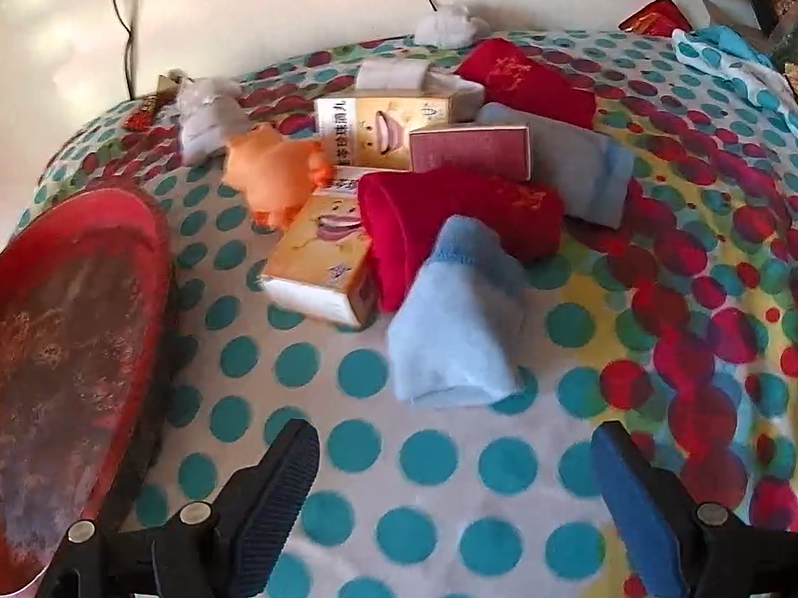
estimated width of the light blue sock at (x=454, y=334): 2 inches.
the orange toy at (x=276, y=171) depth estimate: 9 inches.
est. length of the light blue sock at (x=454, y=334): 3 inches.
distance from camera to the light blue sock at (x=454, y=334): 6 inches.
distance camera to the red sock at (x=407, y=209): 7 inches.
